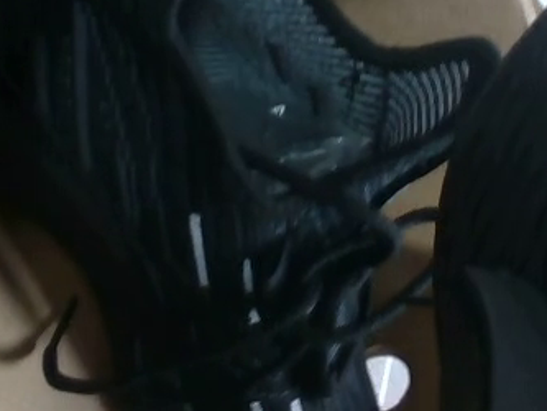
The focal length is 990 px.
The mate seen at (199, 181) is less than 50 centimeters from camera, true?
yes
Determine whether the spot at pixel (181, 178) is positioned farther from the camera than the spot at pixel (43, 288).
no
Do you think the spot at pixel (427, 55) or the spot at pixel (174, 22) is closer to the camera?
the spot at pixel (174, 22)
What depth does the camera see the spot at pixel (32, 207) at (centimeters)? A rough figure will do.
25 centimeters
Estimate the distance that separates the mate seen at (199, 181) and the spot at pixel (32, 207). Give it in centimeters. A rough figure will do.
6 centimeters
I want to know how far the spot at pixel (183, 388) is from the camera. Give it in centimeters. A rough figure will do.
28 centimeters
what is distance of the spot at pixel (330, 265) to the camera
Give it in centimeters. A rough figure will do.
24 centimeters
